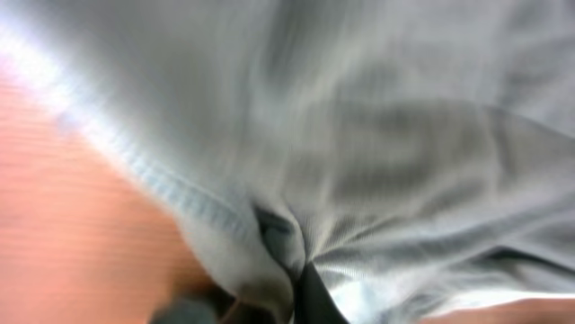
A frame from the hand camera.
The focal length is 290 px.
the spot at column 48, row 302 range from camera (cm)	13.1
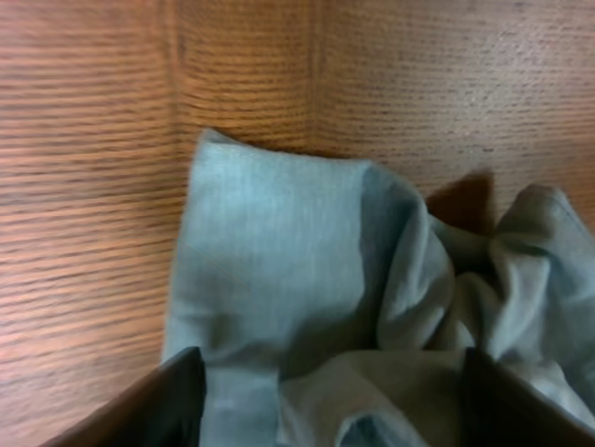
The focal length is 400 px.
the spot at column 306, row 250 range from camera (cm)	11.7
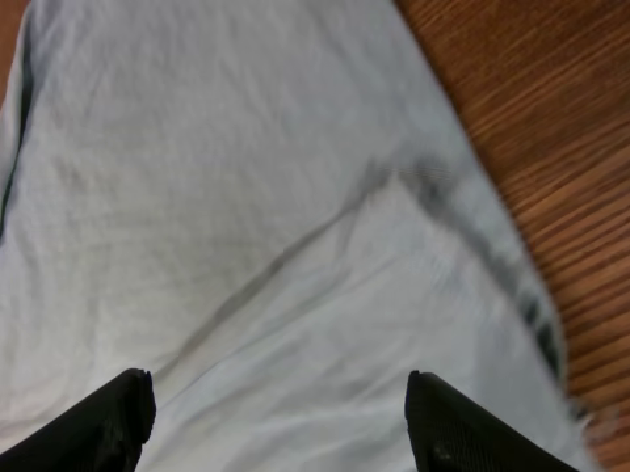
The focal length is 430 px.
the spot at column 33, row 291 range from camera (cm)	26.6
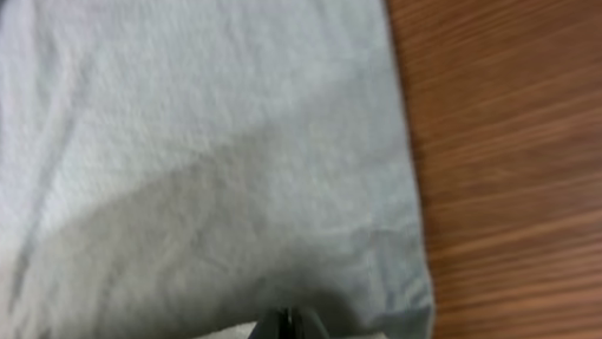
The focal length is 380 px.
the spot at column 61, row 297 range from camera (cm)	26.7
